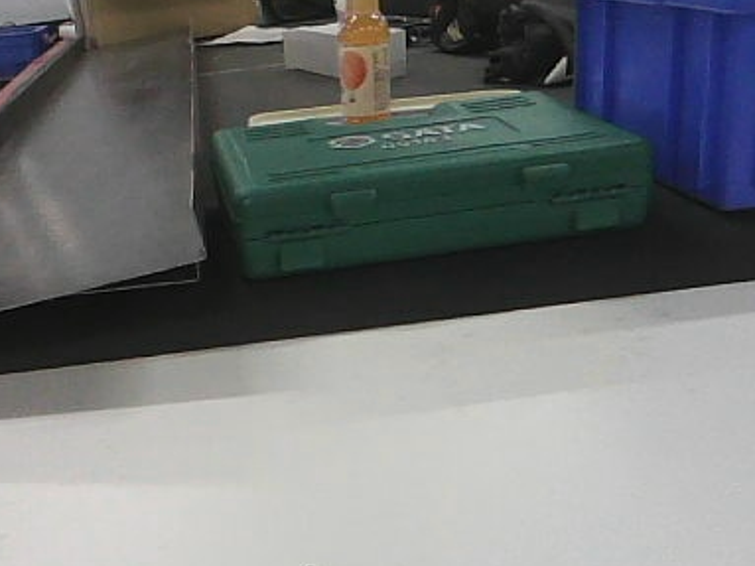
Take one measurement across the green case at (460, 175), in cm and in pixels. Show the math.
Actual size ≈ 34.2 cm
Edge pixels: (226, 205), (650, 151)
Size in the image = √((650 - 226)² + (205 - 151)²) = 427 px
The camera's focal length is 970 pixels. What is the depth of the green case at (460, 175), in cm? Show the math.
Depth = focal length · actual size / size in the image = 970 · 34.2 / 427 = 77.7 cm
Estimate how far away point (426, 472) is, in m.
0.568
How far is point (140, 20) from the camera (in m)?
2.560
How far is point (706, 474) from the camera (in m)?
0.538
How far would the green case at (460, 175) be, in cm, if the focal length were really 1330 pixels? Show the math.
Depth = focal length · actual size / size in the image = 1330 · 34.2 / 427 = 106.5 cm
